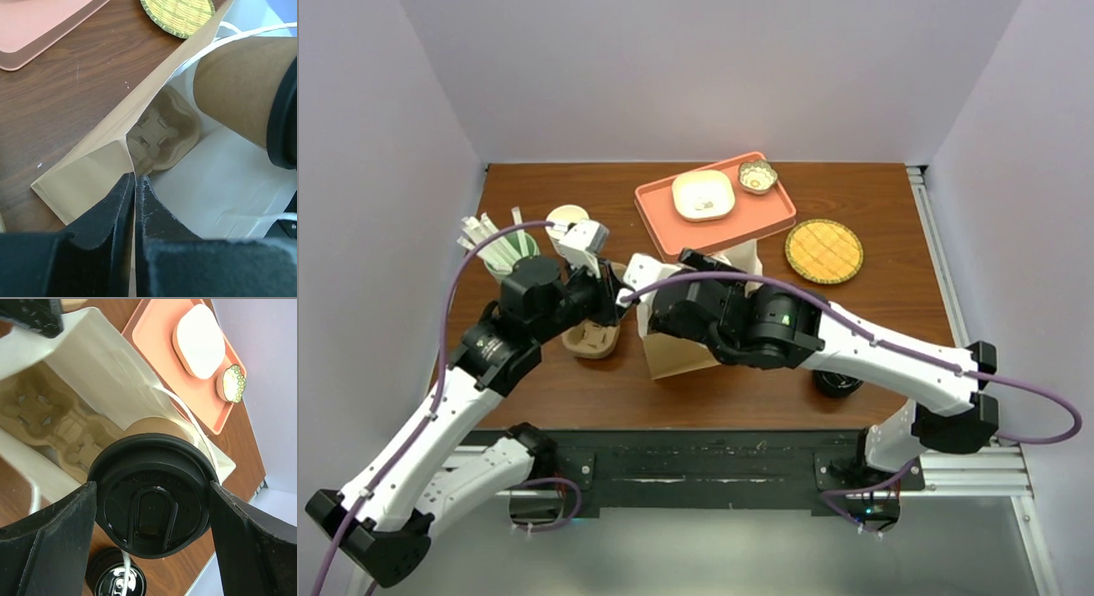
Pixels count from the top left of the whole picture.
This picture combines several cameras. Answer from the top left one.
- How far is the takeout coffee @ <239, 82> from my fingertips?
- 89 millimeters.
